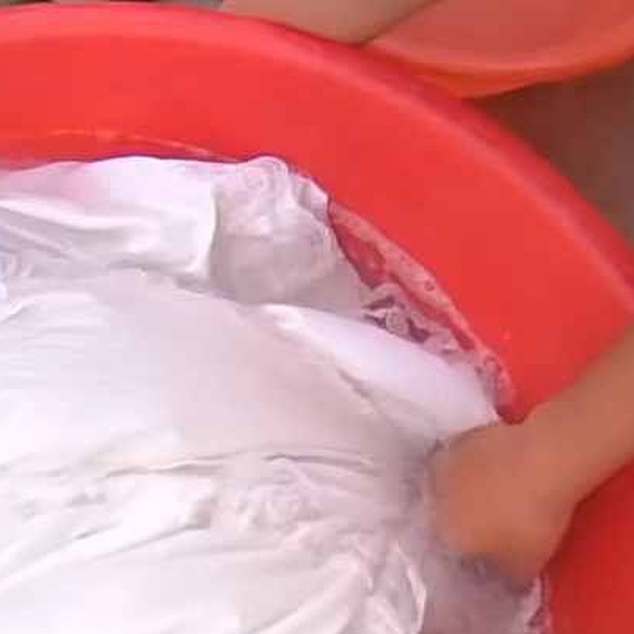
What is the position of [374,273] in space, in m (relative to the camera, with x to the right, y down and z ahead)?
(0.034, -0.028, 0.563)

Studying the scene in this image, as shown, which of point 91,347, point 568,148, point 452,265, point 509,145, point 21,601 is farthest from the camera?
point 568,148

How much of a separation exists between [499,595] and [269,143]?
280 mm

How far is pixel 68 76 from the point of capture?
51.1 cm

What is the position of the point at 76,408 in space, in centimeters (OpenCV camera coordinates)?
(-10.8, 4.0, 41.8)

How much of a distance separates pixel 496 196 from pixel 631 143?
0.951 ft

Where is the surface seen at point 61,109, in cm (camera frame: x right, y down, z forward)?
(-15.1, -12.3, 52.6)

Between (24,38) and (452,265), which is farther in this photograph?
(452,265)

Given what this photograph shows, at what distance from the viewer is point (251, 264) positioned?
540mm

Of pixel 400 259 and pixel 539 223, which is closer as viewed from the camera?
pixel 539 223

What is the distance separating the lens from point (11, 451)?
41.7 cm

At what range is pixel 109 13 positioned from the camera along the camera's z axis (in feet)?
1.625

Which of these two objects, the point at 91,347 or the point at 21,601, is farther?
the point at 91,347

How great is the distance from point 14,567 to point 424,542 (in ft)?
0.688

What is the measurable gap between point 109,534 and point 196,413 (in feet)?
0.213

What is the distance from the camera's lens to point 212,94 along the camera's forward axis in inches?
20.79

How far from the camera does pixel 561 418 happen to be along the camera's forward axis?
0.446 meters

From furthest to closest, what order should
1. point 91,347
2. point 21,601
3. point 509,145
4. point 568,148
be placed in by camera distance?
1. point 568,148
2. point 509,145
3. point 91,347
4. point 21,601

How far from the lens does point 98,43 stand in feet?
1.640

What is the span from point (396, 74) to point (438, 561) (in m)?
0.257

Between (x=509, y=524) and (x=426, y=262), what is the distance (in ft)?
0.494

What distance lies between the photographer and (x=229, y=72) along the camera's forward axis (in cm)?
51.4

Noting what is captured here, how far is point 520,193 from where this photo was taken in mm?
483
